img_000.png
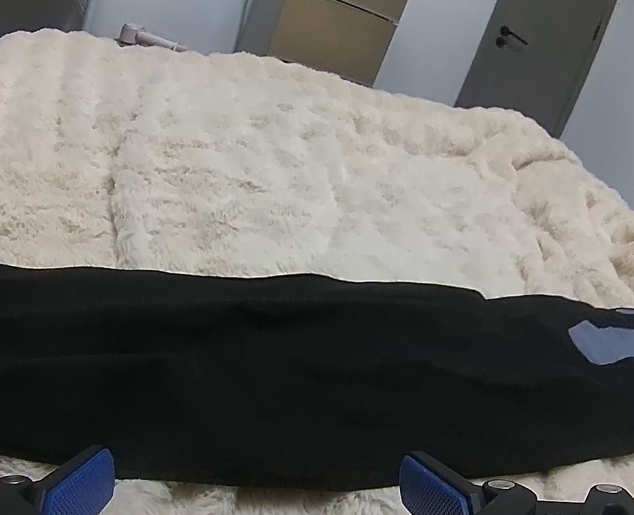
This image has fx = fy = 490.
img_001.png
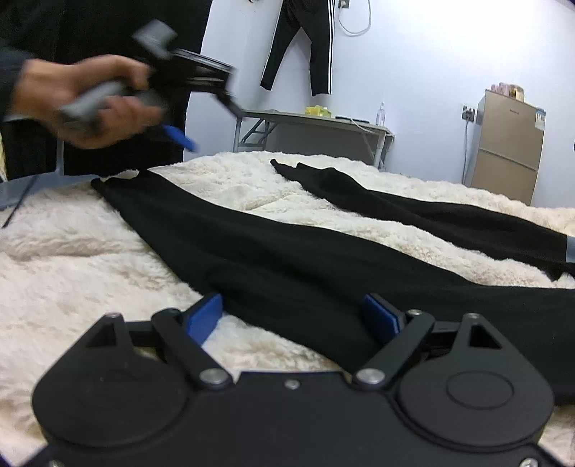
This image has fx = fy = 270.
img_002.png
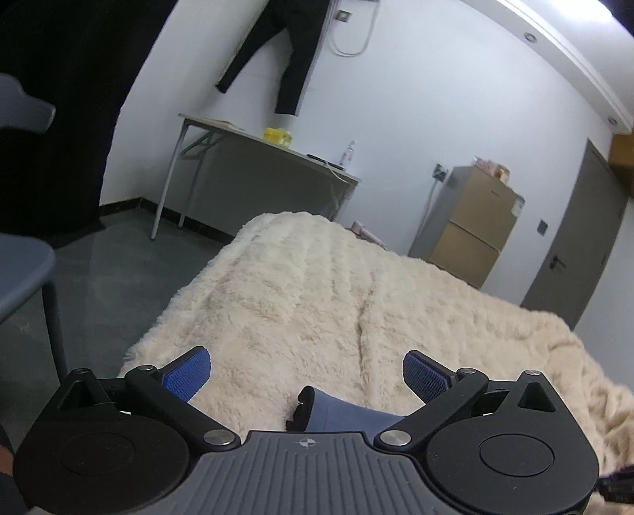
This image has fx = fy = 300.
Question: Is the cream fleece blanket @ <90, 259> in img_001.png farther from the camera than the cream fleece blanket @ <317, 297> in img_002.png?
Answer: No

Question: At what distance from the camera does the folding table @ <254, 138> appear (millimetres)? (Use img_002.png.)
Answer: 1234 mm

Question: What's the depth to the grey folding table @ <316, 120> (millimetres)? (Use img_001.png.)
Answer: 1332 mm

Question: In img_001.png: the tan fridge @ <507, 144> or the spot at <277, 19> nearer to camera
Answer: The tan fridge @ <507, 144>

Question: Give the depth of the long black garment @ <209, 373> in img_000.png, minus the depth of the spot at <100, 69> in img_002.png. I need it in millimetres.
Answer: -551 mm

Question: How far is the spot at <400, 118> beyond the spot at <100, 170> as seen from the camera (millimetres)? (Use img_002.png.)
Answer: 356 mm

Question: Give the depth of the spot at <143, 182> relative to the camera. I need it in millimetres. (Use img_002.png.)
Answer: 1701 mm

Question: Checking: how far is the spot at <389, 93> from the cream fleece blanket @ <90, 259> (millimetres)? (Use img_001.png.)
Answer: 1788 mm

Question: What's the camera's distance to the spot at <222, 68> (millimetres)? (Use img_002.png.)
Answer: 1438 mm

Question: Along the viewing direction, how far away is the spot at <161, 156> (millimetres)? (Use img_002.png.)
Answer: 1643 mm

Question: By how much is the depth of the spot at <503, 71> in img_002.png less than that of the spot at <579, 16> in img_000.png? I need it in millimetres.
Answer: 756 mm

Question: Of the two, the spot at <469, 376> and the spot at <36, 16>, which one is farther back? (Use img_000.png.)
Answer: The spot at <36, 16>

